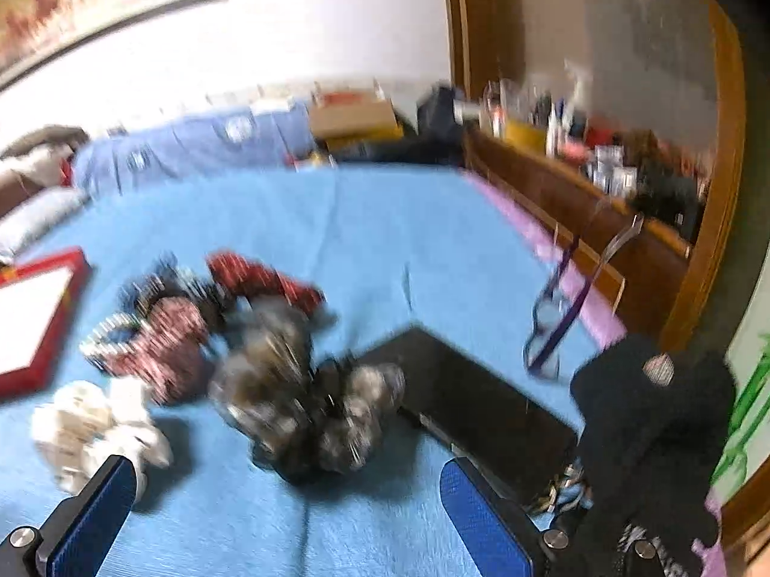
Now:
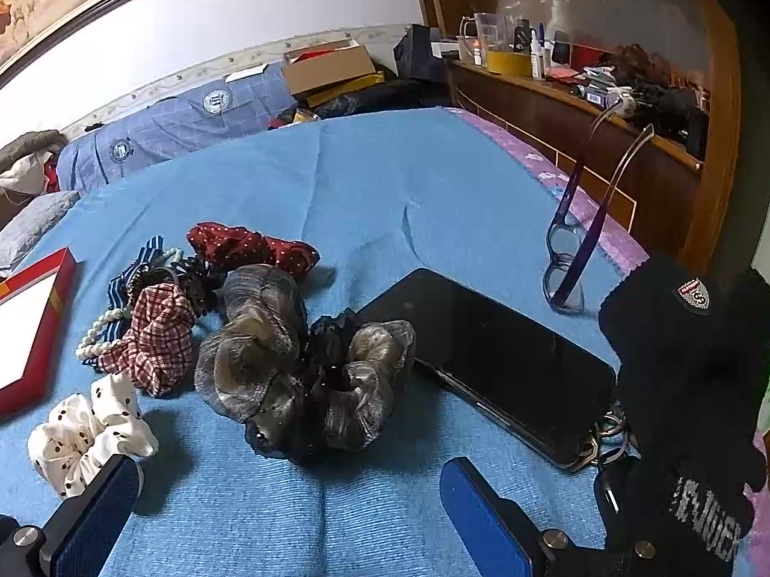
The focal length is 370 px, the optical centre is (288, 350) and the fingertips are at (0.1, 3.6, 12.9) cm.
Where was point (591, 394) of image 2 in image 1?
[554, 451]
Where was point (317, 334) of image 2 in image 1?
[322, 369]
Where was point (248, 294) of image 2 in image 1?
[263, 324]
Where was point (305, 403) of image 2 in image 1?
[308, 427]
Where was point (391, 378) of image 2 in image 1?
[381, 416]
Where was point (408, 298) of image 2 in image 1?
[400, 349]
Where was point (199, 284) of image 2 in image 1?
[211, 307]
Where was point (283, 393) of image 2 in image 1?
[288, 416]
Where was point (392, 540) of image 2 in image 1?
[366, 555]
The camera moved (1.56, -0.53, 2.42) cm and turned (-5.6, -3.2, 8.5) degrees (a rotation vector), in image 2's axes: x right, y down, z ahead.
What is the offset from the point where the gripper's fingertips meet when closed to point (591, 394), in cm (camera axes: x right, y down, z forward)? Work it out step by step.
Same point in image 1: (554, 451)
Lens distortion: too large to triangulate
Depth by eye ~ 15.3 cm
Right of the camera ~ 16.8 cm
Down from the camera ~ 2.4 cm
From the fingertips = (right, down, depth) - fingertips = (16.8, 2.4, 15.3) - (0.1, 3.6, 12.9) = (16.7, -1.2, 2.4) cm
Is that point where the fingertips would close? no
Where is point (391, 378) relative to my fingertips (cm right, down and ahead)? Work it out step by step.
Same point in image 1: (381, 416)
Lens distortion: small
Corrected for the turn = (381, 416) rotated by (5.6, 3.2, -8.5) degrees = (408, 364)
Shift in x = 408 - 391 = 17 px
Pixels from centre = 408 - 288 = 120 px
Depth = (focal length * move right - pixels from centre * move ahead) / shift = (370 * 1.56 - 120 * 2.42) / 17 = (577.2 - 290.4) / 17 = 286.8 / 17 = 16.9 cm
Right of the camera ~ 4.9 cm
Down from the camera ~ 1.3 cm
From the fingertips = (right, down, depth) - fingertips = (4.9, 1.3, 16.9) - (0.1, 3.6, 12.9) = (4.8, -2.3, 4.0) cm
Is that point where the fingertips would close? no
